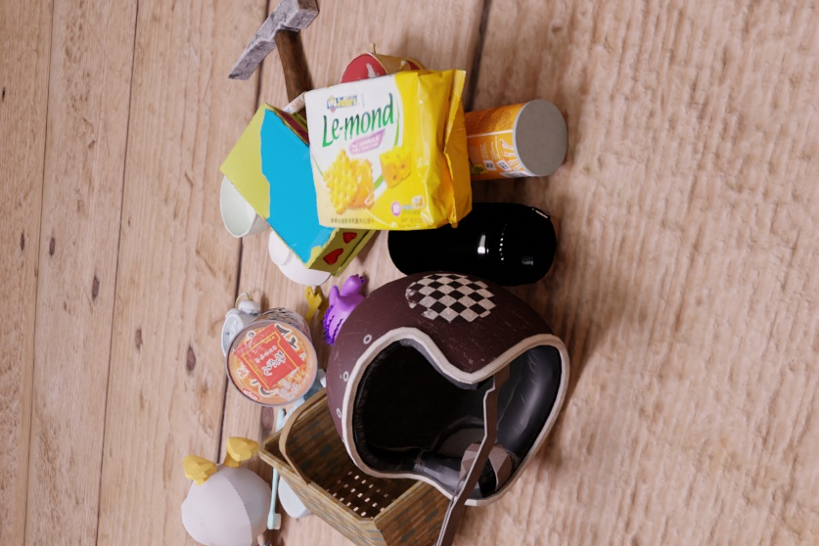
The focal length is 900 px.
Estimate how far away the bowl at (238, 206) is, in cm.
136.7
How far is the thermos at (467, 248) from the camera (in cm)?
95.2
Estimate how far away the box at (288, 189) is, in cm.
118.2
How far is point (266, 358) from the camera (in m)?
1.190
